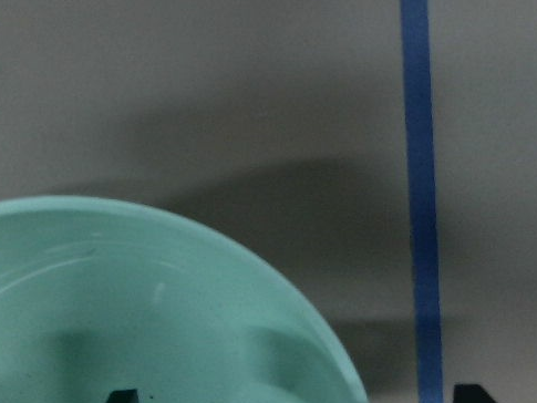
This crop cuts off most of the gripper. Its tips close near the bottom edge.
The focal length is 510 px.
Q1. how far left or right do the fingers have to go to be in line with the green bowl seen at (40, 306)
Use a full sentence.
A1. To line the gripper up with the green bowl seen at (40, 306), it needs to move 9 centimetres left.

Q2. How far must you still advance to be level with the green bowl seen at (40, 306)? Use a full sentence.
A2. Moving straight along its axis, the tool tip reaches the level of the green bowl seen at (40, 306) after 2 centimetres.

